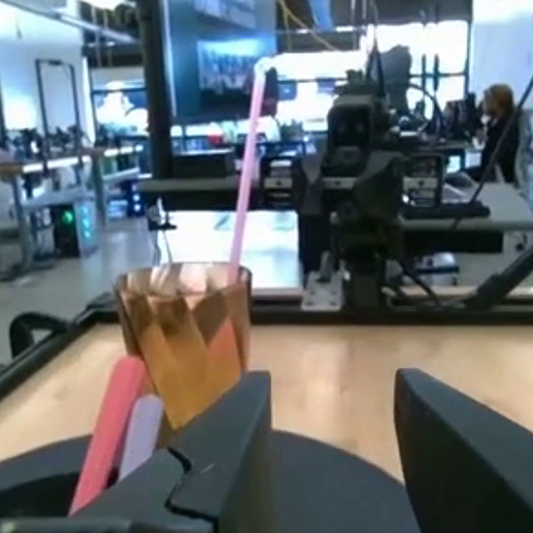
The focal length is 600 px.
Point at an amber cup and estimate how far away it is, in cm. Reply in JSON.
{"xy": [182, 299], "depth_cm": 35.4}
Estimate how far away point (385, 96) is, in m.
0.63
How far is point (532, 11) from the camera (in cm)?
486.9
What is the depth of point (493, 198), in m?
1.24
